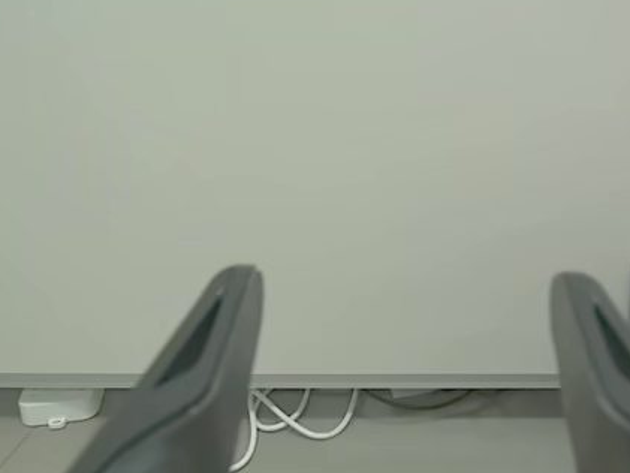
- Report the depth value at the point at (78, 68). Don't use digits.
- Seventy-five centimetres
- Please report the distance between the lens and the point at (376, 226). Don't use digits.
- Seventy-seven centimetres
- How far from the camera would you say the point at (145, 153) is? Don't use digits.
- Seventy-eight centimetres
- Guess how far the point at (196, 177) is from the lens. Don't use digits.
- Seventy-eight centimetres
